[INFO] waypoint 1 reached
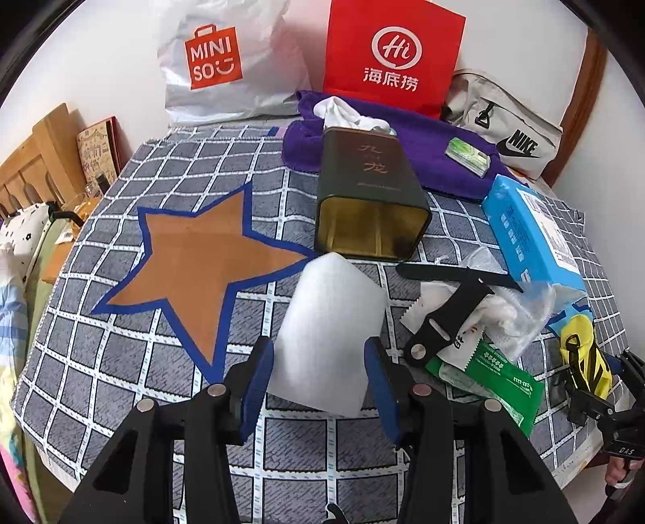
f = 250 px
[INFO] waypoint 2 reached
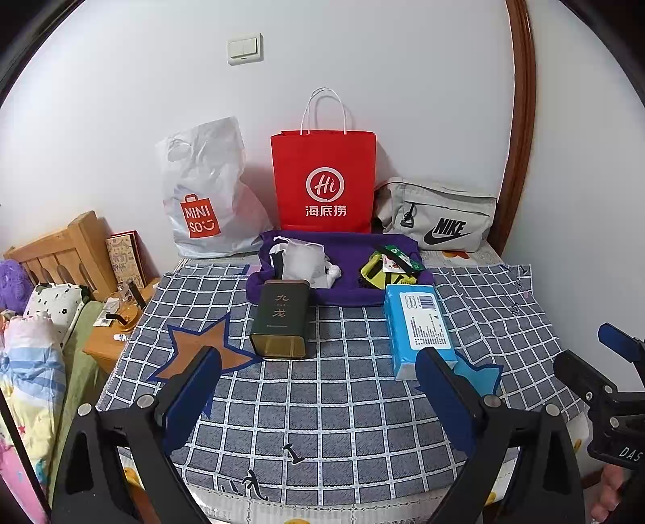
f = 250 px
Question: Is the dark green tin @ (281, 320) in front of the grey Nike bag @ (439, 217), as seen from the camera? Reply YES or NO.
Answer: YES

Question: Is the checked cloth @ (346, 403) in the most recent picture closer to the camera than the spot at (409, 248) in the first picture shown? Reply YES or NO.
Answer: NO

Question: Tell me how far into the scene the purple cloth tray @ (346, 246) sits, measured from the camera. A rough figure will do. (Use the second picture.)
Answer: 597 millimeters

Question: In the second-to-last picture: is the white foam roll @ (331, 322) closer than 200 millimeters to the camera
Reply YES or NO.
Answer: YES

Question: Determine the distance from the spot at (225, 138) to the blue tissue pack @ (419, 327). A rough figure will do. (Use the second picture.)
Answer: 479 millimeters

